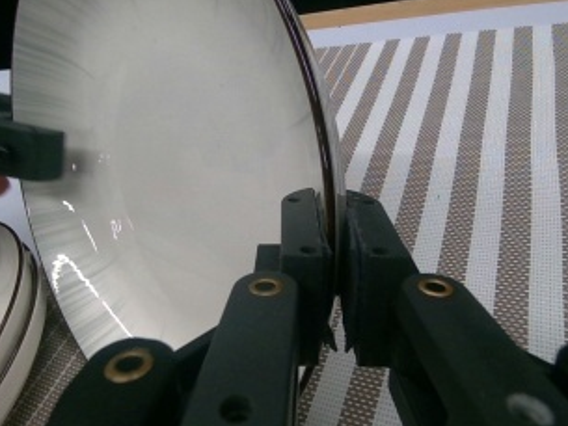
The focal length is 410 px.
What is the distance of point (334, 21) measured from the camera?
40.3 cm

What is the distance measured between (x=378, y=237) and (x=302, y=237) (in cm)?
1.5

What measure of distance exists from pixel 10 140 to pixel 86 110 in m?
0.032

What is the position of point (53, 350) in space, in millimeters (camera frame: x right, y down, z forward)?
(-110, 66, 196)

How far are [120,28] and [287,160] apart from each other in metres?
0.096

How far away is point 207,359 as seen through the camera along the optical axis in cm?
5.4

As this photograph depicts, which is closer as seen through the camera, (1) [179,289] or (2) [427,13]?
(1) [179,289]

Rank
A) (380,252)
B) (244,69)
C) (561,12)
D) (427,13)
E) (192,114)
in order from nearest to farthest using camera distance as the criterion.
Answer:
(380,252) < (244,69) < (192,114) < (561,12) < (427,13)

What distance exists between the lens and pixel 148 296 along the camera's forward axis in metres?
0.179

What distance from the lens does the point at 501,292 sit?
0.149 metres

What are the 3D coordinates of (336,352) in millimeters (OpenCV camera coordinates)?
(20, 53, 153)

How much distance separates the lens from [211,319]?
16.2 centimetres

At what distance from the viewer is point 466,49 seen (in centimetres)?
27.3

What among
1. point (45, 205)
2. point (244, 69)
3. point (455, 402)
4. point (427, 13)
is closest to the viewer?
point (455, 402)

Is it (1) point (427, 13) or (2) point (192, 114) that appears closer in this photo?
(2) point (192, 114)

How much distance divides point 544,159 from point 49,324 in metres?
0.257

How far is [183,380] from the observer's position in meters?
0.061

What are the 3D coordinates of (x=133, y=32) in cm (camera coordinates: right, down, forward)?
(-5.8, -7.0, 15.8)

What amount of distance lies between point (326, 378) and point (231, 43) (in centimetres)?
11.9

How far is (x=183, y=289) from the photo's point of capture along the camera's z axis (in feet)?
0.559

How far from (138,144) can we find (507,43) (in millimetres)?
243

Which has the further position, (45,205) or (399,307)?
(45,205)

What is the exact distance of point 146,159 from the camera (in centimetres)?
17.6
